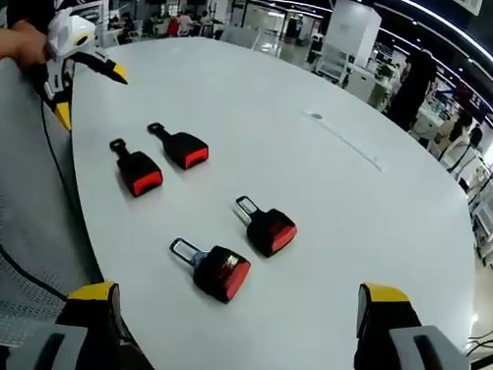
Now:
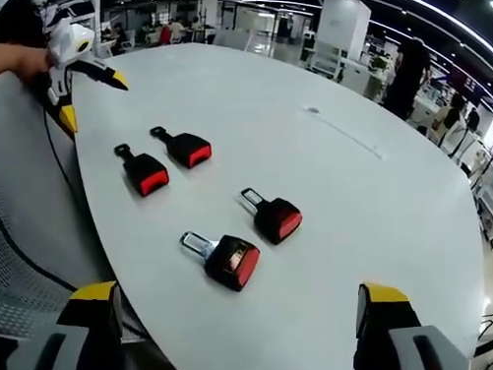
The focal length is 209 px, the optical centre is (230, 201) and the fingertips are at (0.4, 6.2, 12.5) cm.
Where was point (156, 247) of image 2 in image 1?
[147, 251]
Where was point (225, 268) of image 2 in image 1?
[214, 279]
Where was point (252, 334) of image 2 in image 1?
[237, 346]
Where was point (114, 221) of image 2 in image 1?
[105, 222]
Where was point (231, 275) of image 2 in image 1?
[219, 287]
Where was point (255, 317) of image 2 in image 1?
[243, 329]
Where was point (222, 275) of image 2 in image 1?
[211, 286]
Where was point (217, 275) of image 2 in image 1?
[206, 285]
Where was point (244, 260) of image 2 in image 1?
[234, 272]
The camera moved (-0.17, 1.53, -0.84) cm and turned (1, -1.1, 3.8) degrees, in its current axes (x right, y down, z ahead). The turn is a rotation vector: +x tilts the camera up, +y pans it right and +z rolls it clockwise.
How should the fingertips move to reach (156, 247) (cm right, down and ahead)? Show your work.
Same point in image 1: (147, 251)
Lens distortion: too large to triangulate
Estimated depth ~ 24.4 cm
Right of the camera ~ -9.1 cm
Down from the camera ~ 5.7 cm
From the fingertips = (right, down, depth) - fingertips = (-9.1, 5.7, 24.4) - (0.4, 6.2, 12.5) = (-9.5, -0.5, 11.9) cm
Would closing now pinch that exact spot? no
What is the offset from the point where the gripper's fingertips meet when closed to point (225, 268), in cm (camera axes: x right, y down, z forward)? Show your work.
Same point in image 1: (214, 279)
Lens distortion: too large to triangulate
Estimated depth ~ 21.6 cm
Right of the camera ~ -0.5 cm
Down from the camera ~ 7.1 cm
From the fingertips = (right, down, depth) - fingertips = (-0.5, 7.1, 21.6) - (0.4, 6.2, 12.5) = (-0.9, 0.9, 9.1) cm
Would closing now pinch that exact spot? no
